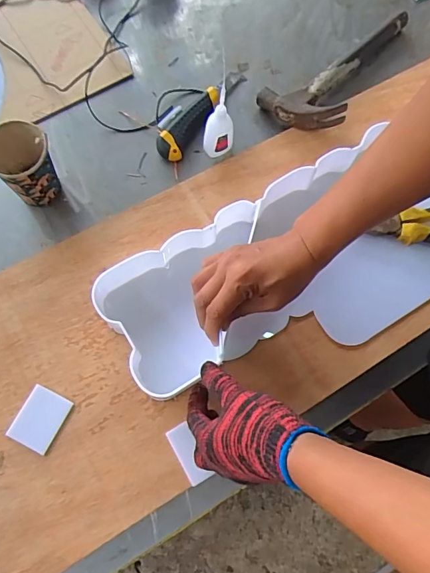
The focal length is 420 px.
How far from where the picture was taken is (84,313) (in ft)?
1.694

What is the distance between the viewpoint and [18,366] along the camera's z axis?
0.493 metres

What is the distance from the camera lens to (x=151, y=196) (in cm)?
58.9

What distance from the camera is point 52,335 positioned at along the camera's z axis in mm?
506

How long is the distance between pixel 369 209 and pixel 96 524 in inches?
16.81

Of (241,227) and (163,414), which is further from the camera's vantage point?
(241,227)

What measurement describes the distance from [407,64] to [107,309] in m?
0.607

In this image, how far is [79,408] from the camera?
1.579ft

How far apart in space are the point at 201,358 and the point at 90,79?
0.441 metres

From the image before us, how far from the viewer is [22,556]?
430mm

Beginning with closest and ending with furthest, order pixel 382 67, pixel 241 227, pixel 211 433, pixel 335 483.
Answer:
1. pixel 335 483
2. pixel 211 433
3. pixel 241 227
4. pixel 382 67

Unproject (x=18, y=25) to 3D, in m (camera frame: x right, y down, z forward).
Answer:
(-0.309, -0.409, 0.665)

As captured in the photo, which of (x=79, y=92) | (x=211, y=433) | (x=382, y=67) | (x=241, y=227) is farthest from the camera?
(x=382, y=67)

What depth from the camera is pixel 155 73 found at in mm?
650

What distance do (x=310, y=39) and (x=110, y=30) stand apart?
0.321m

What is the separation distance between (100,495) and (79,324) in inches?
7.67

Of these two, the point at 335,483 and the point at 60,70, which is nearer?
the point at 335,483

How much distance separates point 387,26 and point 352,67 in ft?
0.355

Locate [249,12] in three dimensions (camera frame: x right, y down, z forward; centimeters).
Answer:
(5.8, -45.9, 71.6)

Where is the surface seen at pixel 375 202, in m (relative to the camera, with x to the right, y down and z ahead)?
(0.149, -0.078, 0.397)

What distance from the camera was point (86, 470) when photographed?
45.9 cm

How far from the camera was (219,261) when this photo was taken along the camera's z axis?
449mm

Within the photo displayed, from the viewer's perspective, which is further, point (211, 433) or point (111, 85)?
point (111, 85)
